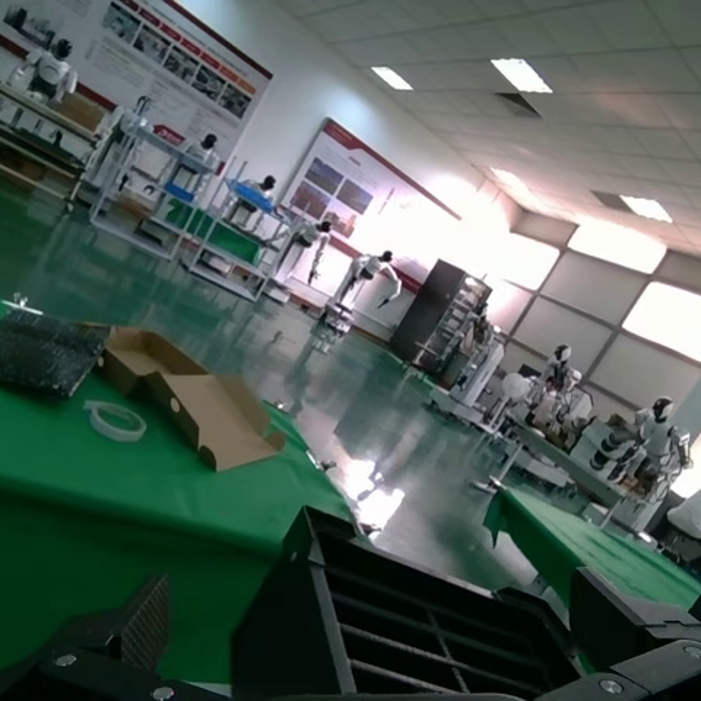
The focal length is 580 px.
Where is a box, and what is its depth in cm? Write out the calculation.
Pixel: (215, 409)
Endpoints: (113, 329), (267, 456)
Size in pixels = sqrt((267 - 113)^2 + (456 - 329)^2) = 200 px
Physical size ≈ 41.1 cm
Depth = focal length * physical size / size in pixels = 580 * 41.1 / 200 = 119.2 cm
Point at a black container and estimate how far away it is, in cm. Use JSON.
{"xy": [430, 621], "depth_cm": 56.1}
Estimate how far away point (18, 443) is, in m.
0.726
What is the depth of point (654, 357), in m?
8.073
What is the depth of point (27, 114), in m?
6.105
